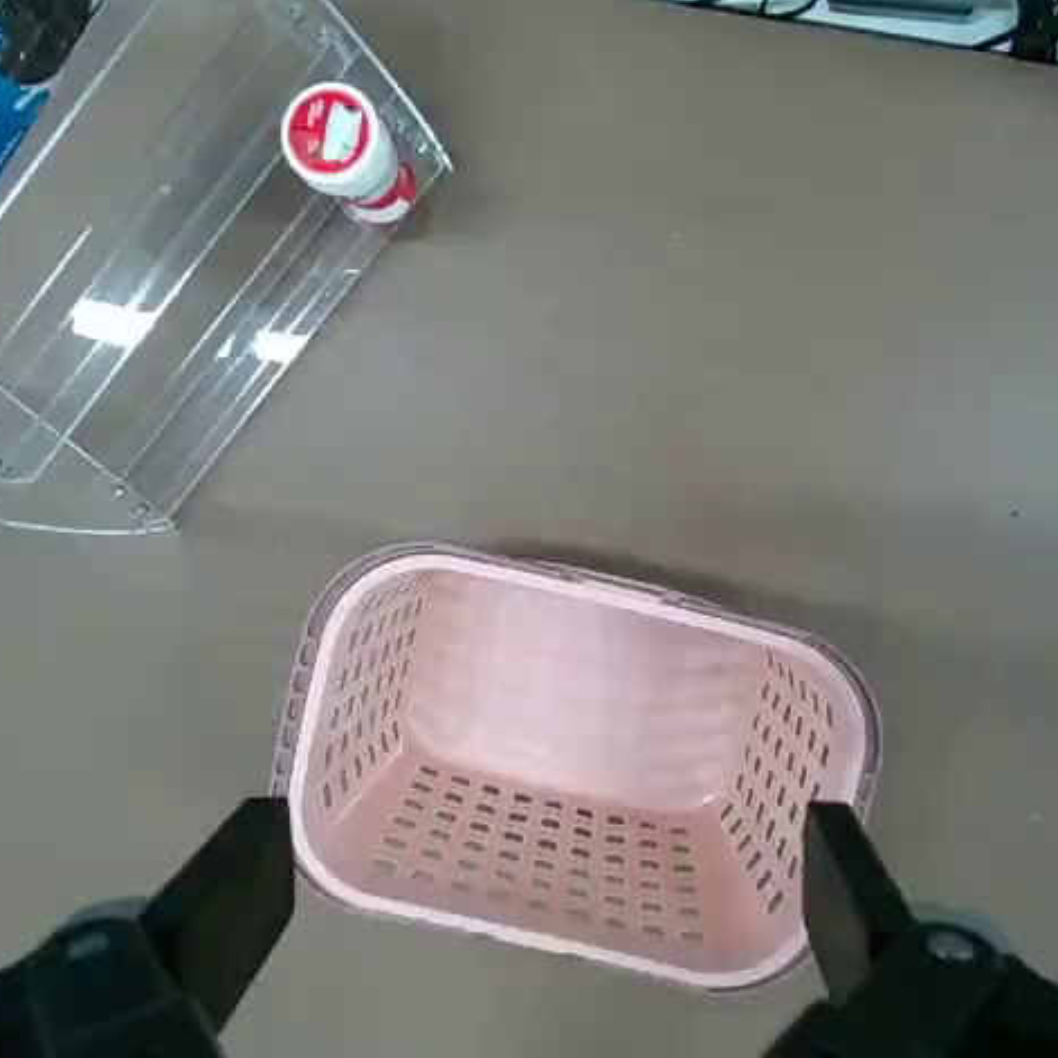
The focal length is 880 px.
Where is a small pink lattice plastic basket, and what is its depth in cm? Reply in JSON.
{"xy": [542, 755], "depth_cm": 61.2}
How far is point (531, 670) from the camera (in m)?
0.606
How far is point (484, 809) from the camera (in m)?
0.567
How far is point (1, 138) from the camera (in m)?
0.372
